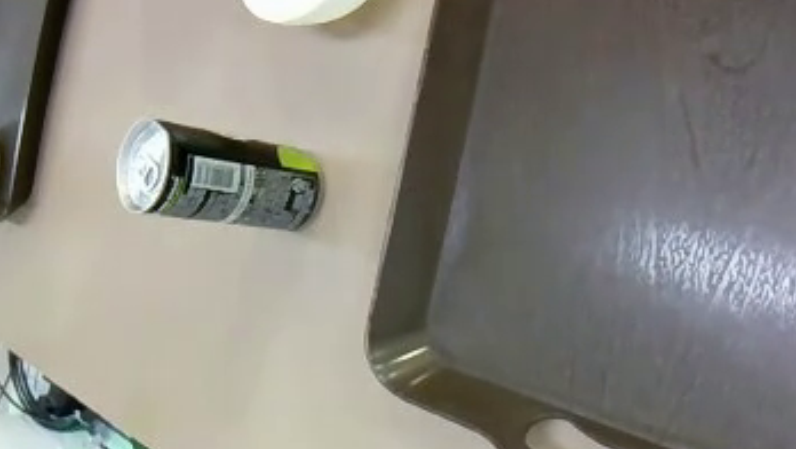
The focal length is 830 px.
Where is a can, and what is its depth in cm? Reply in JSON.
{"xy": [184, 172], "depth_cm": 42.6}
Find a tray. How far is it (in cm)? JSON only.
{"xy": [698, 225], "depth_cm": 33.1}
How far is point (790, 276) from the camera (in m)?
0.303
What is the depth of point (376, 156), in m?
0.470
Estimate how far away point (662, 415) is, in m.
0.344
